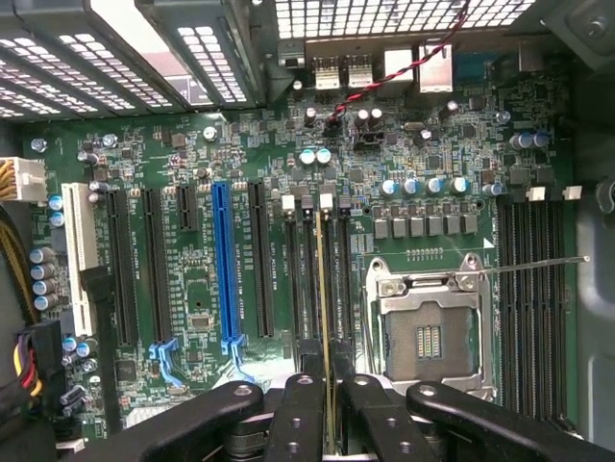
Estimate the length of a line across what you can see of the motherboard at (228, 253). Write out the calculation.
True span ≈ 31.6 cm
Edges: (39, 261), (574, 239)
Span in the image = √((574 − 39)² + (261 − 239)²) = 535 px
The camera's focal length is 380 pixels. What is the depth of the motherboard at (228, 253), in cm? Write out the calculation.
Distance from the camera = focal length × true span / span in the image = 380 × 31.6 / 535 = 22.4 cm
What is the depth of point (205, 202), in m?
0.222
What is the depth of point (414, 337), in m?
0.224
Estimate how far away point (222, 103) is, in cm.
20.8
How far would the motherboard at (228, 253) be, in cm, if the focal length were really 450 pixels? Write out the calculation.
Distance from the camera = focal length × true span / span in the image = 450 × 31.6 / 535 = 26.6 cm
